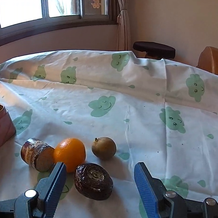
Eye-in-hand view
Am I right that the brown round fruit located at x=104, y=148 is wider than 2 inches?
no
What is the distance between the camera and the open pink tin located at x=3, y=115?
Depth: 7.1 inches.
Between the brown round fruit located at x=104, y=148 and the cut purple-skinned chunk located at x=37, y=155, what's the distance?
2.8 inches
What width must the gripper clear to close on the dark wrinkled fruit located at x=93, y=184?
About 1.4 inches across.
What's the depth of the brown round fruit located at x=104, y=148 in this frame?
Looks like 6.3 inches.
